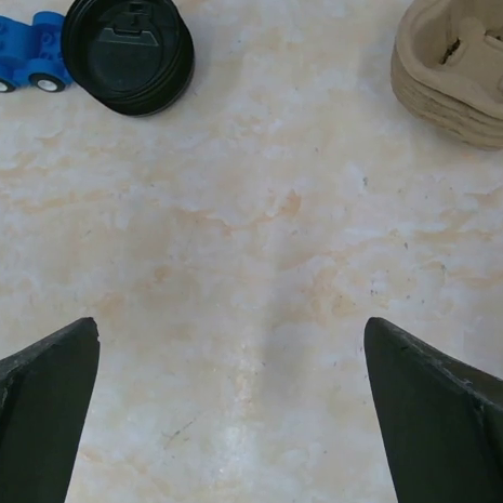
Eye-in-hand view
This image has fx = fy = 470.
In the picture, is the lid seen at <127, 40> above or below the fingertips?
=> above
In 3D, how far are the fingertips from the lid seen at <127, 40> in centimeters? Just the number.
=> 28.8
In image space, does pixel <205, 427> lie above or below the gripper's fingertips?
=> below
